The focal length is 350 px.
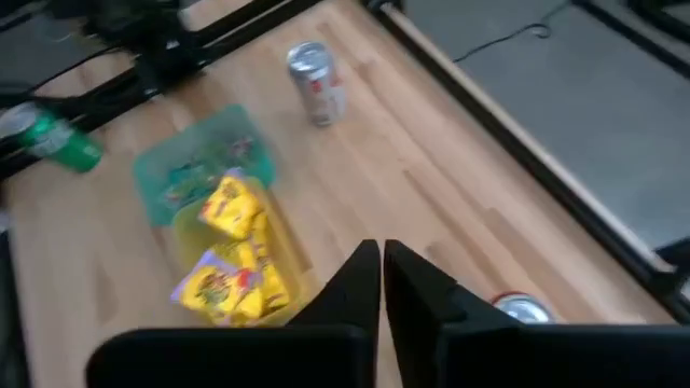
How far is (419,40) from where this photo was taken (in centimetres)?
60.1

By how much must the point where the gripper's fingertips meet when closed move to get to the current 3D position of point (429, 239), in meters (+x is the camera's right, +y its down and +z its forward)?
(0.095, 0.043, 0.364)

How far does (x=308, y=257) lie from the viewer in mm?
487

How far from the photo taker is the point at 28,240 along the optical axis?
0.56 meters

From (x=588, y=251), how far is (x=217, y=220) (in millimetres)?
473

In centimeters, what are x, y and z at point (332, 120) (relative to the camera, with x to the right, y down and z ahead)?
(-3.0, -11.8, 55.8)

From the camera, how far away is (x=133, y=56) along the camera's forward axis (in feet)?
2.31

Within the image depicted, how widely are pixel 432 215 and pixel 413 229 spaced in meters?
0.03

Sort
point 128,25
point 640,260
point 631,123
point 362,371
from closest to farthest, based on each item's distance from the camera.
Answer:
1. point 362,371
2. point 640,260
3. point 128,25
4. point 631,123

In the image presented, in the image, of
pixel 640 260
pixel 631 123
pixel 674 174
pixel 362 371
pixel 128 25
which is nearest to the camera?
pixel 362 371

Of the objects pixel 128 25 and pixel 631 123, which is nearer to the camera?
pixel 128 25

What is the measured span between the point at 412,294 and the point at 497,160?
48.1cm

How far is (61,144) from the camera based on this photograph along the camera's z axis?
533 millimetres

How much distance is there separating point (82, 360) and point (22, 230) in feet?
0.87

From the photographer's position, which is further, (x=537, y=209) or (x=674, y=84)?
(x=674, y=84)

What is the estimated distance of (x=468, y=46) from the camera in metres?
1.71

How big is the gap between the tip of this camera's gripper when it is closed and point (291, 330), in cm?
7.6

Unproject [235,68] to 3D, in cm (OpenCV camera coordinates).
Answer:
(-21.8, -23.6, 65.2)

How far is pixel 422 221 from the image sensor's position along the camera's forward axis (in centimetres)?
48.5

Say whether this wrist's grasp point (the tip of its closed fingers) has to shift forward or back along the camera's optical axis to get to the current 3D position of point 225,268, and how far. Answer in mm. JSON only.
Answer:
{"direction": "forward", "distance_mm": 325}

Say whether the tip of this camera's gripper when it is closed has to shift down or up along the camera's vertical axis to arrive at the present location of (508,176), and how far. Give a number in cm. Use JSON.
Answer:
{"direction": "up", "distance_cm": 4.4}

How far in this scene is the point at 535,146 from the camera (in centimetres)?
49.4

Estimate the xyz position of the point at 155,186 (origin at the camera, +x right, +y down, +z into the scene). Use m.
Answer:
(-0.300, -0.011, 0.530)

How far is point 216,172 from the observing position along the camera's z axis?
0.56 meters

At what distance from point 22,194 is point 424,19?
1.80m

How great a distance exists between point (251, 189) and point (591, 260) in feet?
1.48

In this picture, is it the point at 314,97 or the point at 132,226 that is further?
the point at 132,226
